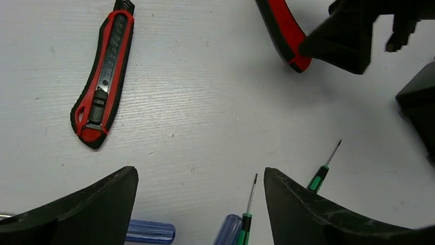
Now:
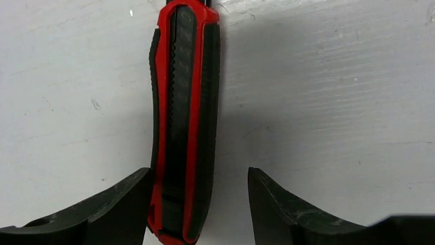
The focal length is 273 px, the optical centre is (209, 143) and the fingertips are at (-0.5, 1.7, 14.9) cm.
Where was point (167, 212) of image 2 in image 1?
[93, 111]
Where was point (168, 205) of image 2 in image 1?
[95, 108]
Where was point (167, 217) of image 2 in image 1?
[92, 114]
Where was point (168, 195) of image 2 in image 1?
[96, 103]
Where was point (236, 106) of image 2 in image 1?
[134, 64]
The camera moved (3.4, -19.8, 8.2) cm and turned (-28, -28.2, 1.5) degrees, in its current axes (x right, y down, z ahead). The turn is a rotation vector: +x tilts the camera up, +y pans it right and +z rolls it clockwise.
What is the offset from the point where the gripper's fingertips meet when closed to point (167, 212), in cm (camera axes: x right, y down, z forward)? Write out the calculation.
Same point in image 1: (93, 111)
Lens distortion: small
With the camera's turn undone = (93, 111) rotated by (28, 28.2, -1.5) degrees = (226, -36)
Disparity in y = -36 − 212 = -248 px
Pixels from centre = -36 − 143 = -179 px
Depth = (focal length × move down − pixels from centre × move ahead) ÷ disparity = (273 × (-19.8) − (-179) × 8.2) ÷ (-248) = (-5405.4 − (-1467.8)) ÷ (-248) = -3937.6 ÷ (-248) = 15.9 cm
Right of the camera = (x − centre x) × depth ÷ focal length = (167 − 209) × 15.9 ÷ 273 = -2.4 cm
Down from the camera = (y − centre y) × depth ÷ focal length = (212 − 143) × 15.9 ÷ 273 = 4.0 cm
Offset = (right, down, depth) − fingertips = (-2.4, 4.0, 15.9) − (-0.5, 1.7, 14.9) = (-1.9, 2.3, 1.0) cm
Would closing now pinch that exact spot? no
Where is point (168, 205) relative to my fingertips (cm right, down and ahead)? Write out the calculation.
Same point in image 1: (95, 108)
Lens distortion: small
With the camera's turn undone = (95, 108) rotated by (28, 28.2, -1.5) degrees = (227, -41)
Disparity in y = -41 − 205 = -246 px
Pixels from centre = -41 − 143 = -184 px
Depth = (focal length × move down − pixels from centre × move ahead) ÷ disparity = (273 × (-19.8) − (-184) × 8.2) ÷ (-246) = (-5405.4 − (-1508.8)) ÷ (-246) = -3896.6 ÷ (-246) = 15.8 cm
Right of the camera = (x − centre x) × depth ÷ focal length = (168 − 209) × 15.8 ÷ 273 = -2.4 cm
Down from the camera = (y − centre y) × depth ÷ focal length = (205 − 143) × 15.8 ÷ 273 = 3.6 cm
Offset = (right, down, depth) − fingertips = (-2.4, 3.6, 15.8) − (-0.5, 1.7, 14.9) = (-1.9, 1.9, 0.9) cm
Would closing now pinch that exact spot? no
